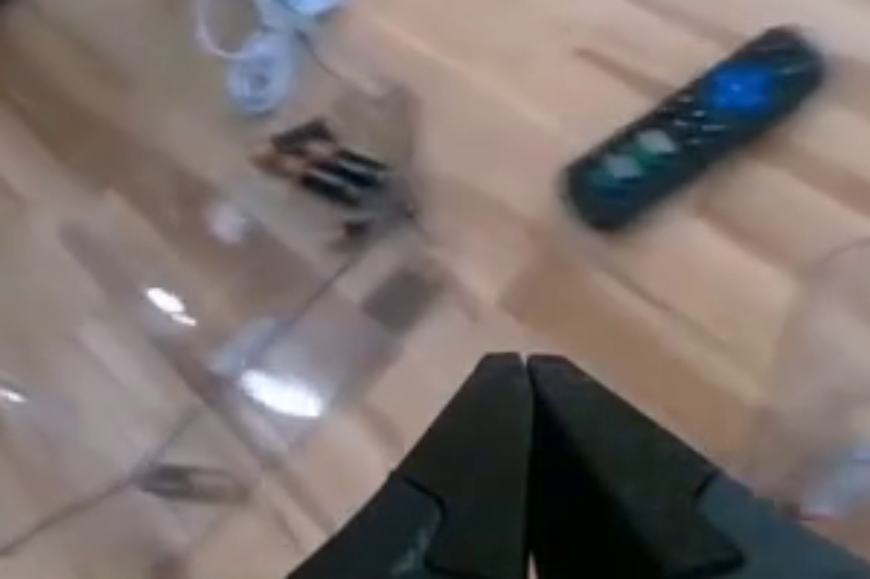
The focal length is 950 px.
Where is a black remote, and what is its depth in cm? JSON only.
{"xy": [723, 112], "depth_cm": 44.8}
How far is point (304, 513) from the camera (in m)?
0.439
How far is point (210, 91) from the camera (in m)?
0.587
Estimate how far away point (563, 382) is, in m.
0.097
